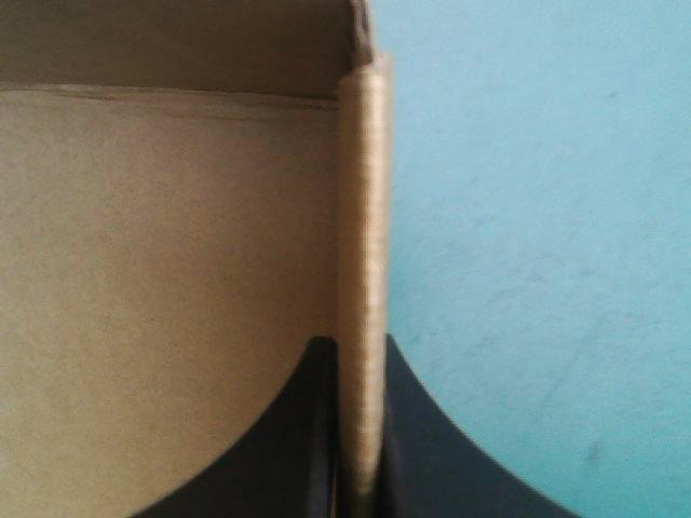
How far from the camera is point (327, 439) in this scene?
0.082m

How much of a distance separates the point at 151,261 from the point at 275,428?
13.0 cm

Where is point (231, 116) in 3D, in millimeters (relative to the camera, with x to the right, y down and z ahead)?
(-39, -41, 186)

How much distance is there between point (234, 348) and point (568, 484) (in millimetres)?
151

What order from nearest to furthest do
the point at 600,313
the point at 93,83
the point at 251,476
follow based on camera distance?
the point at 251,476 < the point at 93,83 < the point at 600,313

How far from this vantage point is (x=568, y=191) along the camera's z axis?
8.39 inches

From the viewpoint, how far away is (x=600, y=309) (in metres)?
0.220

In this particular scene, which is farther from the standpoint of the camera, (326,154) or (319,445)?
(326,154)

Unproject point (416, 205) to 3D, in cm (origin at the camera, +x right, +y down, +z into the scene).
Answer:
(2.8, -1.1, 20.9)

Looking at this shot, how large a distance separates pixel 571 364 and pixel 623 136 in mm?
94

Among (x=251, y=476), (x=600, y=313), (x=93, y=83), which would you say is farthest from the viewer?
(x=600, y=313)

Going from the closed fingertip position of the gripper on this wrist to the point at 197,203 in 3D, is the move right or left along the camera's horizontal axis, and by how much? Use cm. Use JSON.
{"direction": "left", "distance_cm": 5.4}

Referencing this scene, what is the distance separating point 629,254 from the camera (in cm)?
21.8

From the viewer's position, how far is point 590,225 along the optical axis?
0.215 meters

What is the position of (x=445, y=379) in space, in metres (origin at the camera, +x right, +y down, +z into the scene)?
(0.041, 0.059, 0.217)

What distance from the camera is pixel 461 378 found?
218 mm

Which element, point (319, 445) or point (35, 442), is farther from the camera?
point (35, 442)

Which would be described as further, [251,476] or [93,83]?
[93,83]

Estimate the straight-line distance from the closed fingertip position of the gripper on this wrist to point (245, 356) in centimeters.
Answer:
8.7

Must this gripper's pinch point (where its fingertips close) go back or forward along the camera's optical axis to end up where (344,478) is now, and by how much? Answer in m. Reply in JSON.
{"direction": "back", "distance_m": 0.030}

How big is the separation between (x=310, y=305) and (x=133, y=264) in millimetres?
66

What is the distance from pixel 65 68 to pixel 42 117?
31 mm

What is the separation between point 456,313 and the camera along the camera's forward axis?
21.5cm

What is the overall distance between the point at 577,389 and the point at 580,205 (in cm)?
7.6

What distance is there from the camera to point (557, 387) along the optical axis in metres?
0.222

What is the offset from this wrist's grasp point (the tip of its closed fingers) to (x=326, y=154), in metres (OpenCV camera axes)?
(-0.008, -0.060, 0.067)

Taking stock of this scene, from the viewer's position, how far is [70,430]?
0.204 m
